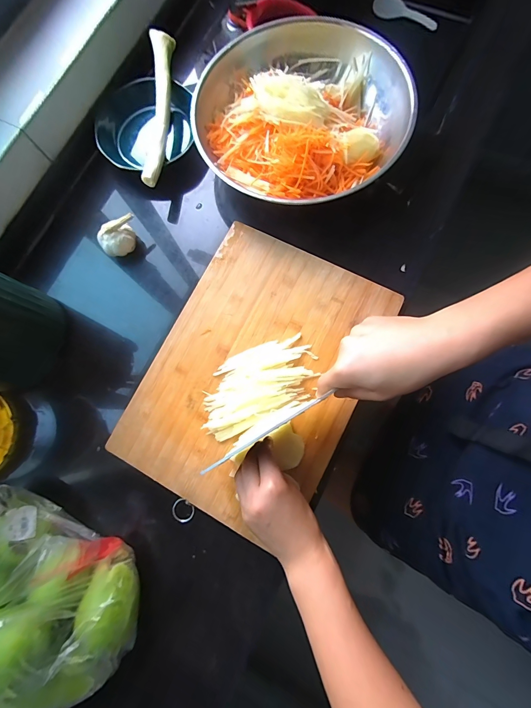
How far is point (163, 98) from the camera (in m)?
0.481
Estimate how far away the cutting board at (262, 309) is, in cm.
43.2
